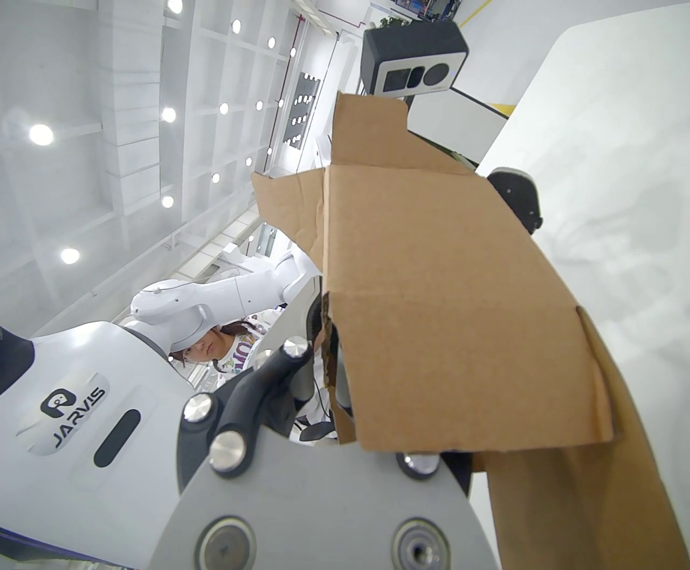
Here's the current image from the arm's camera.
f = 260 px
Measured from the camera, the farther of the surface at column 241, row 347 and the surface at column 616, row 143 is the surface at column 241, row 347.
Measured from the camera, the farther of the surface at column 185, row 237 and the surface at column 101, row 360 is the surface at column 185, row 237.
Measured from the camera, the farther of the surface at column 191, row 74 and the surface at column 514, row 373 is the surface at column 191, row 74.
